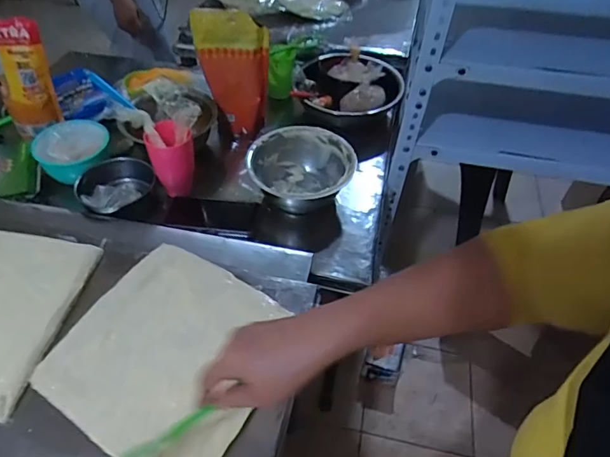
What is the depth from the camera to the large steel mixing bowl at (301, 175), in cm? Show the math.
Opposite edges: (245, 164), (357, 164)
Real span across the view ≈ 20.9 cm
Span in the image = 357 − 245 = 112 px
Focal length ≈ 460 px
Distance from the camera = focal length × real span ÷ span in the image = 460 × 20.9 ÷ 112 = 85.8 cm
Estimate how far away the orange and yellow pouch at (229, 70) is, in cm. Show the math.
Opposite edges: (234, 9), (234, 134)
Real span across the view ≈ 25.5 cm
Span in the image = 134 − 9 = 125 px
Distance from the camera = focal length × real span ÷ span in the image = 460 × 25.5 ÷ 125 = 93.8 cm
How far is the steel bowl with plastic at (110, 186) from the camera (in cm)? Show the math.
Opposite edges: (80, 201), (150, 165)
Real span across the view ≈ 14.7 cm
Span in the image = √((150 − 80)² + (201 − 165)²) = 79 px
Distance from the camera = focal length × real span ÷ span in the image = 460 × 14.7 ÷ 79 = 85.6 cm
